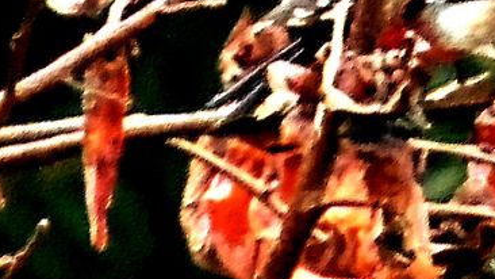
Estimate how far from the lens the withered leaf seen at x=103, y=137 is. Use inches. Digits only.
33.0
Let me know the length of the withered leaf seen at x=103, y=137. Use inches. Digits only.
2.8
